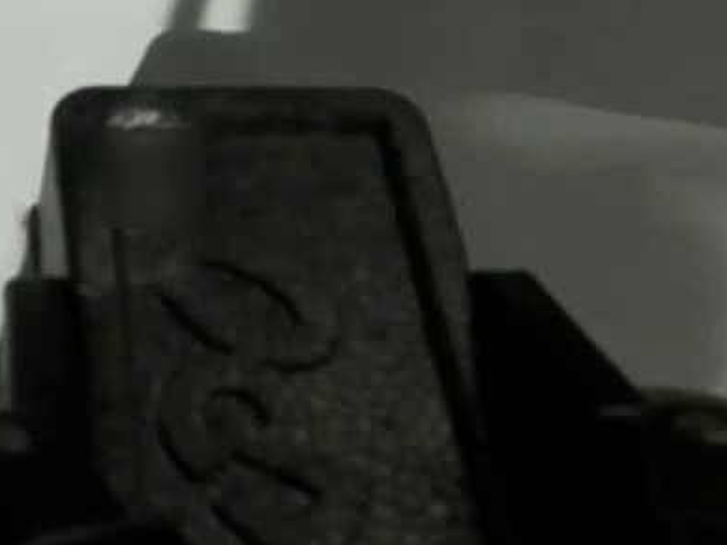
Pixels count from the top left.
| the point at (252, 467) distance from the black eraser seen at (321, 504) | 0.3 inches. |
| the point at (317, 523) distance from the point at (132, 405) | 0.9 inches. |
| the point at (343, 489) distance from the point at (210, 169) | 1.7 inches. |
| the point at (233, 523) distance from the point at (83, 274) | 1.3 inches. |
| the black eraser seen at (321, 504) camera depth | 5.8 inches. |
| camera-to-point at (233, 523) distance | 5.6 inches. |
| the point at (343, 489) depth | 5.8 inches. |
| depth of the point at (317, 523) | 5.7 inches. |
